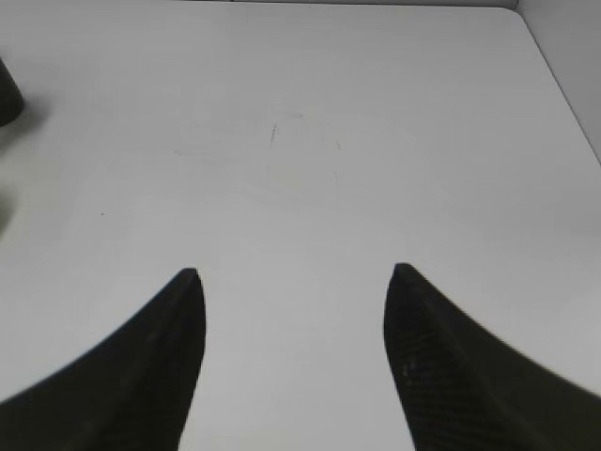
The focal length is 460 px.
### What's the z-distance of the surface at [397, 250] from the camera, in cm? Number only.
38.0

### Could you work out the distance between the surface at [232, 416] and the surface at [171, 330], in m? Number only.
0.243

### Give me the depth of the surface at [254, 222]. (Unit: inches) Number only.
15.6

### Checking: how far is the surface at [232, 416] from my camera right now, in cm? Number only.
30.2

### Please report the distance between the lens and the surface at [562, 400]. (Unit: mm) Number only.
66

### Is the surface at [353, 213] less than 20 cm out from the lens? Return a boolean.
False

